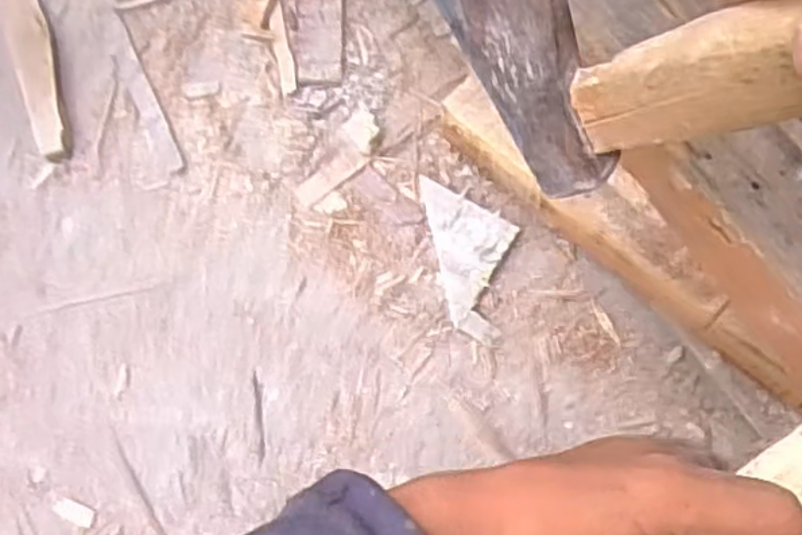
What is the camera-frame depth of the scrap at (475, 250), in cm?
57.3
